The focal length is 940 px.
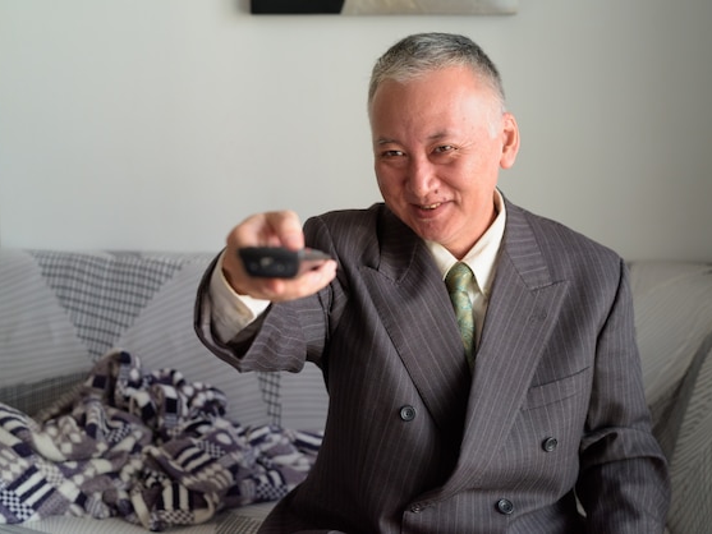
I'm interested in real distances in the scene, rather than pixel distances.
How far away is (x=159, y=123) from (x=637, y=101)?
1.18 m

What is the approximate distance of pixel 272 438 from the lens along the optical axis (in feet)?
6.89

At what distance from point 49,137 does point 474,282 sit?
1.53m

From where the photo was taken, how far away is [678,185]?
2242mm

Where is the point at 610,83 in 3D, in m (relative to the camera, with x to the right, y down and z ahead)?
(0.60, -0.43, 2.23)

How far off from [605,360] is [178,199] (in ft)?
4.58

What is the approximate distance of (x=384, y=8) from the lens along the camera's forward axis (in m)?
2.25

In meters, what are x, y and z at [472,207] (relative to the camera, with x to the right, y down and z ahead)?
(0.16, -0.08, 1.29)

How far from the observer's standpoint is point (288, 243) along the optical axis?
100 cm

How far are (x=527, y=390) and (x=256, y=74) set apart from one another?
1.32 meters

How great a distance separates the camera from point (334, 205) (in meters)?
2.38

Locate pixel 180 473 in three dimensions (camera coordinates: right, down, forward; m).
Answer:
(-0.35, 0.42, 1.91)

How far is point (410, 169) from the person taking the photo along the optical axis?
1.24 m

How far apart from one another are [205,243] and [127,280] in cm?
26

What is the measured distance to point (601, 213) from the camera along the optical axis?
2.28 m

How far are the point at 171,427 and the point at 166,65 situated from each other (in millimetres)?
916

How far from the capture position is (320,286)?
3.40 feet

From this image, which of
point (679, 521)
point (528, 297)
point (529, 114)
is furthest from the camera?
point (529, 114)

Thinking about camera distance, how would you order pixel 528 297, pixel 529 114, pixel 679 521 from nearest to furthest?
pixel 528 297 < pixel 679 521 < pixel 529 114

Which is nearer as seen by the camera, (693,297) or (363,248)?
(363,248)

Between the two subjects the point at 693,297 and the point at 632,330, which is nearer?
the point at 632,330

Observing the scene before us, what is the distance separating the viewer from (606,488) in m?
1.36

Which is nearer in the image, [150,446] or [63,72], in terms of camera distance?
[150,446]
